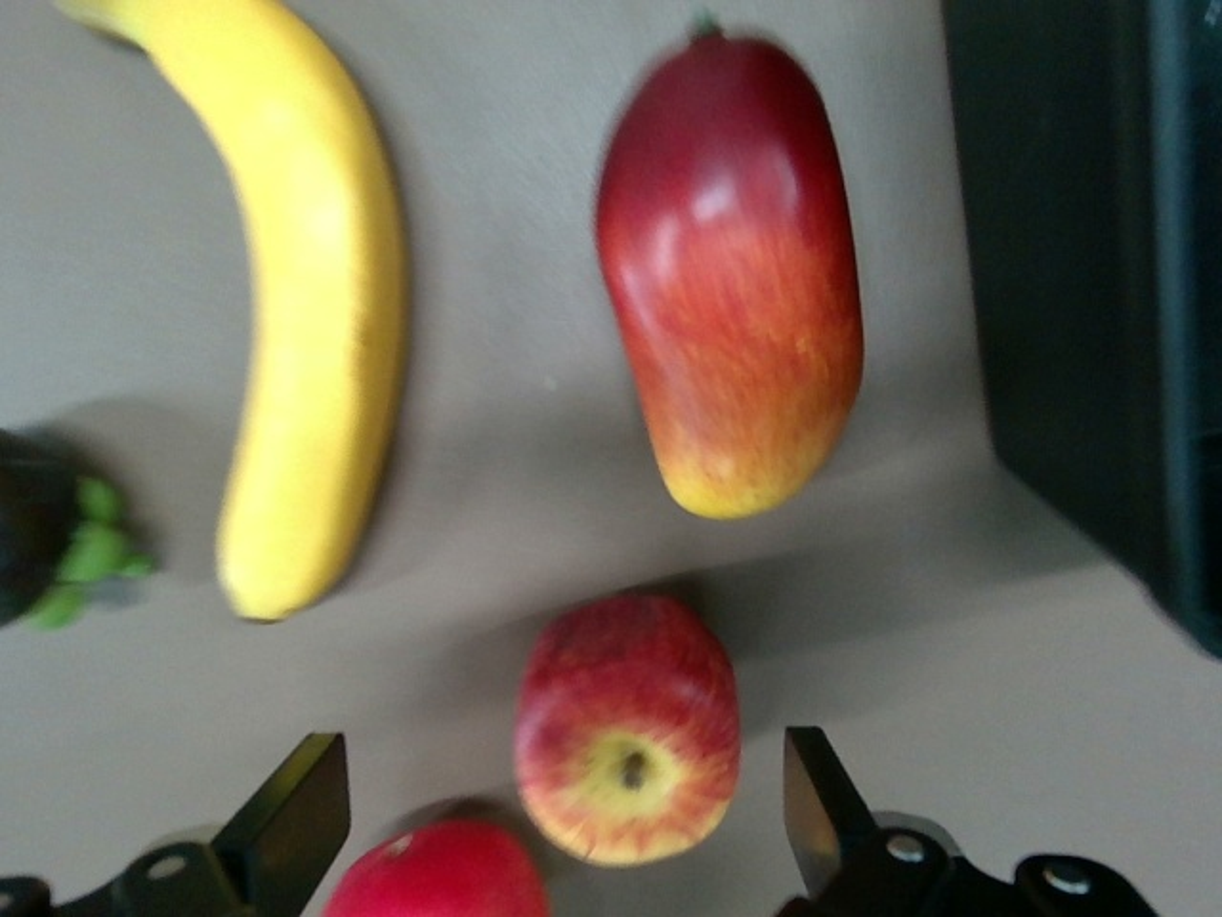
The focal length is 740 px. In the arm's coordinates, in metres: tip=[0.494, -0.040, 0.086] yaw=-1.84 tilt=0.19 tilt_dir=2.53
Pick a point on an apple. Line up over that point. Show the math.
Apple: at (627, 753)
Where the gripper would land: (588, 656)
Offset right in the image ~ 0.011 m
Offset up in the image ~ -0.023 m
Image right, in the arm's axes = (cos(yaw), sin(yaw)) = (cos(-1.84), sin(-1.84)) = (-0.266, -0.964)
Image up, in the arm's axes = (-sin(yaw), cos(yaw)) = (0.964, -0.266)
Move = offset right * image right + offset up * image up = 0.011 * (-0.266, -0.964) + (-0.023) * (0.964, -0.266) = (-0.025, -0.004) m
Goal = tip + move = (0.494, -0.040) + (-0.025, -0.004) = (0.469, -0.044) m
Length of the move = sqrt((-0.025)**2 + (-0.004)**2) = 0.025 m
Lined up before the move (within 0.02 m)? 0.025 >= 0.02, so no
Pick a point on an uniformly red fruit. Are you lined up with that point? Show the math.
Uniformly red fruit: at (442, 875)
Where the gripper would land: (588, 656)
Offset right in the image ~ -0.051 m
Offset up in the image ~ -0.083 m
Image right, in the arm's axes = (cos(yaw), sin(yaw)) = (cos(-1.84), sin(-1.84)) = (-0.266, -0.964)
Image up, in the arm's axes = (-sin(yaw), cos(yaw)) = (0.964, -0.266)
Move = offset right * image right + offset up * image up = -0.051 * (-0.266, -0.964) + (-0.083) * (0.964, -0.266) = (-0.066, 0.071) m
Goal = tip + move = (0.494, -0.040) + (-0.066, 0.071) = (0.428, 0.031) m
Length of the move = sqrt((-0.066)**2 + 0.071**2) = 0.097 m
Lined up (within 0.02 m)? 0.097 >= 0.02, so no
